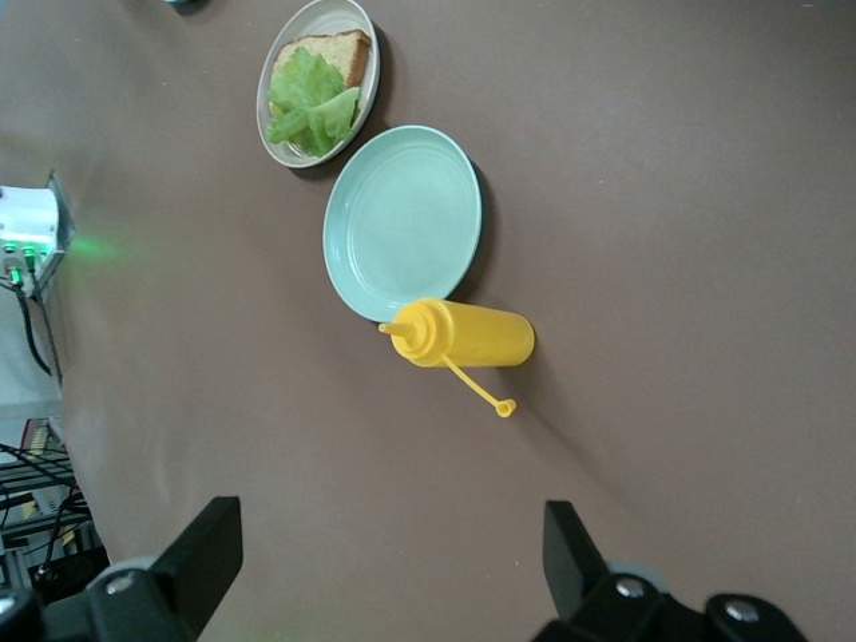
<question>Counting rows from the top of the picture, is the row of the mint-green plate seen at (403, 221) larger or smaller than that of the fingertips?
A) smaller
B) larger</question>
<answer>A)</answer>
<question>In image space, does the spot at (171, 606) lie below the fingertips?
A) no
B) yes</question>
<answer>B)</answer>
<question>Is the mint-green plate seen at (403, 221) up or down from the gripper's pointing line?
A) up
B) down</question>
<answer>A)</answer>
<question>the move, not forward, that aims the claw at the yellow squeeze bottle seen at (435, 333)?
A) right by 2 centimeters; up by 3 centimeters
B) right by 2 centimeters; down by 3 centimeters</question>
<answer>A)</answer>
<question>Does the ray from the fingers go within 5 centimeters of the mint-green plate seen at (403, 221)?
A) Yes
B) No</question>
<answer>B)</answer>
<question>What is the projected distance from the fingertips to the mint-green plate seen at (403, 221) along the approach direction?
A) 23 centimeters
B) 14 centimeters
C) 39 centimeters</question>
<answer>C)</answer>
